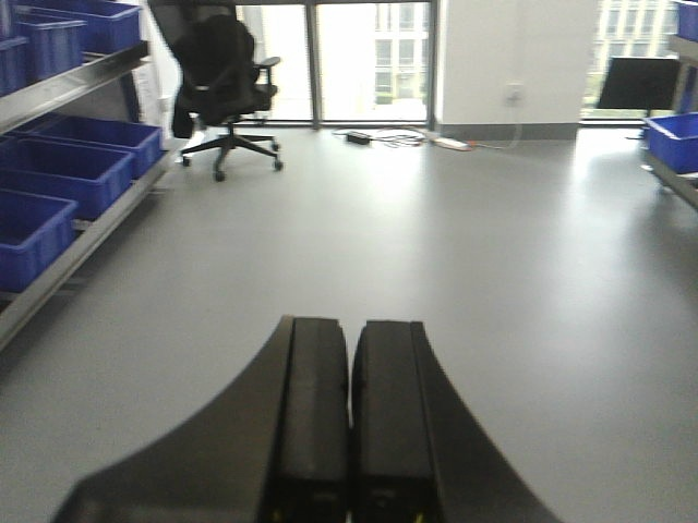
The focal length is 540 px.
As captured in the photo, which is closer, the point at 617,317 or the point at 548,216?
the point at 617,317

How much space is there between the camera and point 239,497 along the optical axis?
0.216ft

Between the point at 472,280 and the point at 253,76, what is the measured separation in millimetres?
1812

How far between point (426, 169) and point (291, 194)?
793 millimetres

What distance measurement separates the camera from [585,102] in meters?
3.543

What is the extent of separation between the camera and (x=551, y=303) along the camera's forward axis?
1840mm

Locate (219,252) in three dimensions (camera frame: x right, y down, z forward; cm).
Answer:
(-48.7, 6.0, 224.7)

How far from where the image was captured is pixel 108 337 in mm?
1753

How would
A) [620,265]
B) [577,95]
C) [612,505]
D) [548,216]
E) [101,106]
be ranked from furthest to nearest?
[577,95] > [101,106] > [548,216] > [620,265] > [612,505]

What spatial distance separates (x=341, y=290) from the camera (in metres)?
1.957

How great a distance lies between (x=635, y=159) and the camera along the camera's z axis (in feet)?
9.909

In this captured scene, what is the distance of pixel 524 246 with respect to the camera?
2.205 meters

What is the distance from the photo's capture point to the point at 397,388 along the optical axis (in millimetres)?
94

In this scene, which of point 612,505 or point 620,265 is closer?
point 612,505

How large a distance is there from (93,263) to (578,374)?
1825 mm

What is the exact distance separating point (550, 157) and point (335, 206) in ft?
4.460

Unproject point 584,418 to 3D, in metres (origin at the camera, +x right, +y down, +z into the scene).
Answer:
(0.633, 0.464, 1.386)

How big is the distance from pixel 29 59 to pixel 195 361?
112.8 centimetres

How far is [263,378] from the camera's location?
0.095 metres

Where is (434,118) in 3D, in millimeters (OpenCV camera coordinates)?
(668, -816, 3663)

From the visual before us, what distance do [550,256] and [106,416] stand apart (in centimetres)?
165.5

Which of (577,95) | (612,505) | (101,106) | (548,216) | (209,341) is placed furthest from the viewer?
(577,95)

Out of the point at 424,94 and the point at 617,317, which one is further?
the point at 424,94
